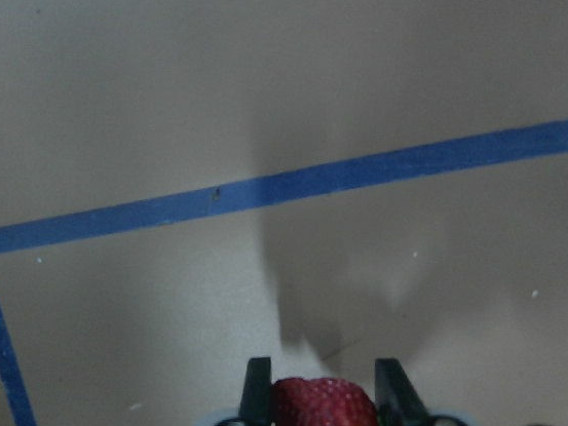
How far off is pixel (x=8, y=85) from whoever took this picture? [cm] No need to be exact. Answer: 17 centimetres.
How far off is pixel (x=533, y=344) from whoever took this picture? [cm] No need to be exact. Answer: 15 centimetres.
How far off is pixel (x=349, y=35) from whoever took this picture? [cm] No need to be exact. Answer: 15 centimetres.
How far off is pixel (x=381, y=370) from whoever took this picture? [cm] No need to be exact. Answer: 15 centimetres.
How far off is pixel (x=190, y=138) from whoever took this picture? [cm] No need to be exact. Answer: 16 centimetres.
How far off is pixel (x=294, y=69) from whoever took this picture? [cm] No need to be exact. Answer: 15 centimetres.
